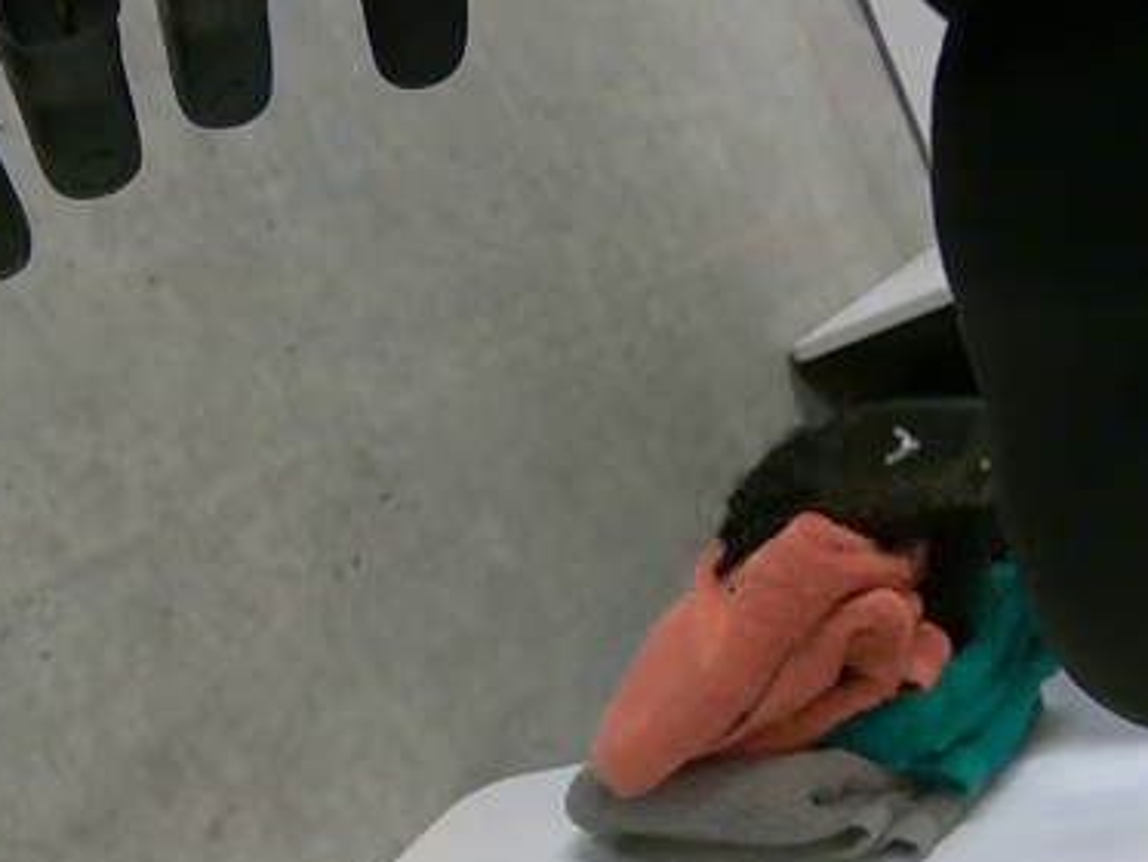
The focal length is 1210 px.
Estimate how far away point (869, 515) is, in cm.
56.4
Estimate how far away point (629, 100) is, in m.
1.550
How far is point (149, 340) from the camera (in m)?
0.871
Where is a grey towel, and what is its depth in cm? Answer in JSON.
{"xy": [823, 808], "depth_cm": 57.4}
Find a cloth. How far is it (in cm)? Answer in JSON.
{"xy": [780, 648], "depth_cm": 56.8}
